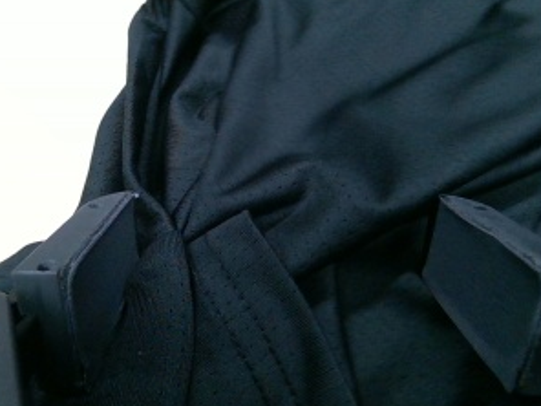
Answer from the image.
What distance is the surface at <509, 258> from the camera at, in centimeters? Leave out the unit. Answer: 7.5
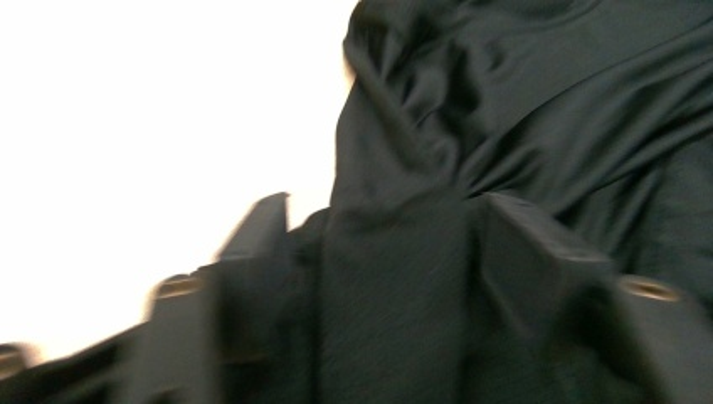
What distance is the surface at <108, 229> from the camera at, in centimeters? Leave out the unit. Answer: 14.0
